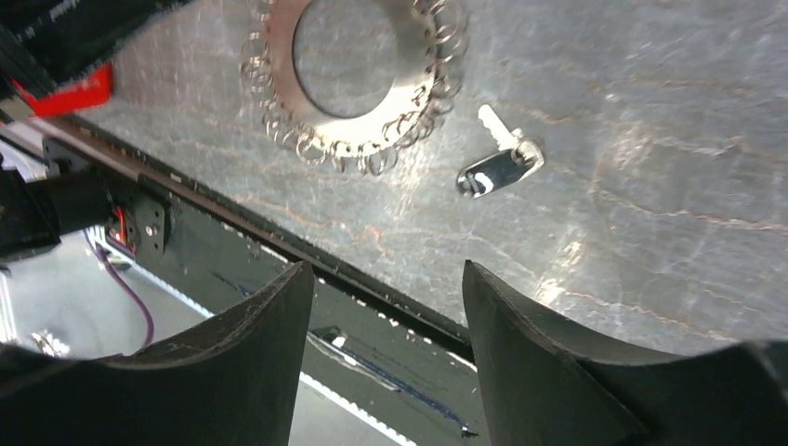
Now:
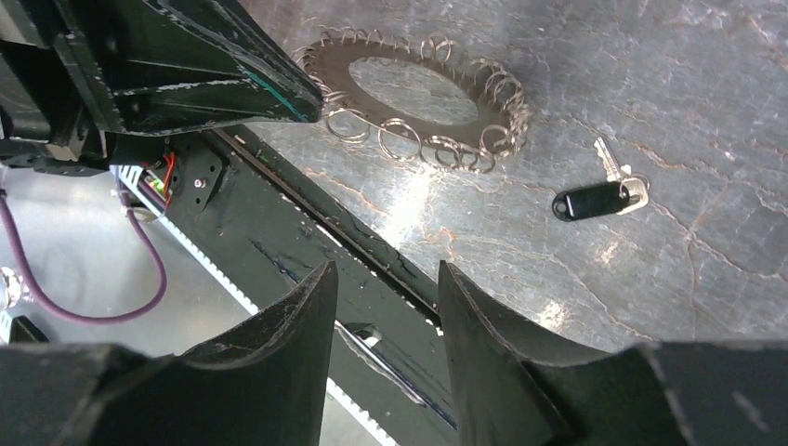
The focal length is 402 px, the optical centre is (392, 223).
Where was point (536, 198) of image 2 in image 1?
[441, 180]
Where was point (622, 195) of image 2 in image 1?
[517, 161]
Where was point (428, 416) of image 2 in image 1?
[405, 399]
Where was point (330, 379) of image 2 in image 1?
[313, 380]
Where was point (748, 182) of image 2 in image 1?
[636, 121]
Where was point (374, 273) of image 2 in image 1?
[322, 280]
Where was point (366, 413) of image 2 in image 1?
[354, 404]
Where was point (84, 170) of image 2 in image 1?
[34, 252]
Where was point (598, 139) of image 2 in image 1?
[483, 108]
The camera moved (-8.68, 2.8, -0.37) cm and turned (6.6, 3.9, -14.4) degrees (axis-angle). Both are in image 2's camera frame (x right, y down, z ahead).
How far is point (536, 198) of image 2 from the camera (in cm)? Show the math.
In image 1: (441, 180)
Lens distortion: small
Corrected for the turn = (441, 180) rotated by (-6.6, -3.9, 14.4) degrees = (417, 236)
Parallax in x = 417 - 536 = -119 px
Pixels from centre = 417 - 392 = 25 px
Depth = (focal length × move right - pixels from centre × move ahead) / parallax = (402 × (-8.68) - 25 × (-0.37)) / (-119) = (-3489.36 - (-9.25)) / (-119) = -3480.11 / (-119) = 29.2 cm
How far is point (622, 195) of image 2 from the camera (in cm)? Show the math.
In image 1: (517, 161)
Lens distortion: small
Corrected for the turn = (517, 161) rotated by (-6.6, -3.9, 14.4) degrees = (492, 237)
Parallax in x = 492 - 622 = -130 px
Pixels from centre = 492 - 392 = 100 px
Depth = (focal length × move right - pixels from centre × move ahead) / parallax = (402 × (-8.68) - 100 × (-0.37)) / (-130) = (-3489.36 - (-37)) / (-130) = -3452.36 / (-130) = 26.6 cm
